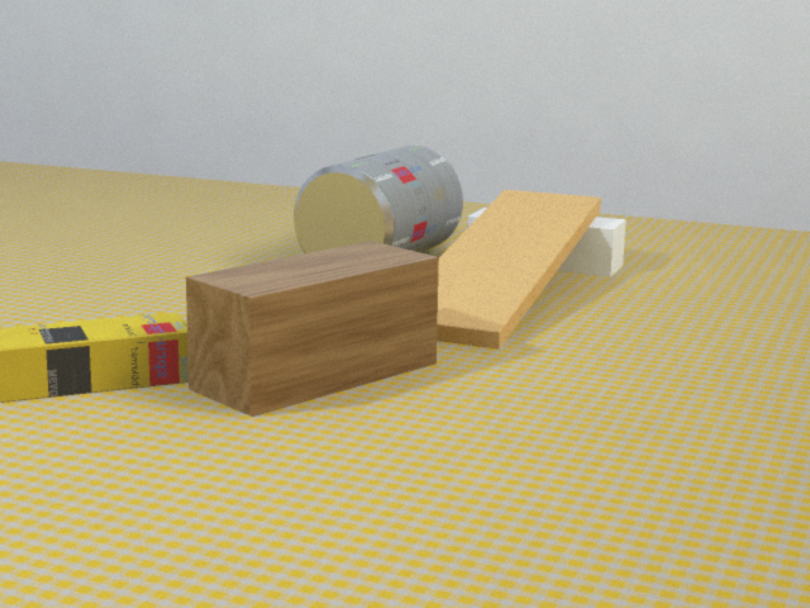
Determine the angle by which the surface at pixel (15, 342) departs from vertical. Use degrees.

roughly 88°

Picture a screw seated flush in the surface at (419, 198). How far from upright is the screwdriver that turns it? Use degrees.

roughly 69°

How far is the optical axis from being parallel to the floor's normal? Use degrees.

roughly 75°

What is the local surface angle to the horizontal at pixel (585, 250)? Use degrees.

roughly 90°

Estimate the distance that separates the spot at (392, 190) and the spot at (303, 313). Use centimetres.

roughly 23.7 cm

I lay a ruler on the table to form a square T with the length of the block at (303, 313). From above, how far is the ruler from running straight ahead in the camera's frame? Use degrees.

roughly 44°

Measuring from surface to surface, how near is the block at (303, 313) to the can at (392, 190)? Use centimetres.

roughly 12.0 cm

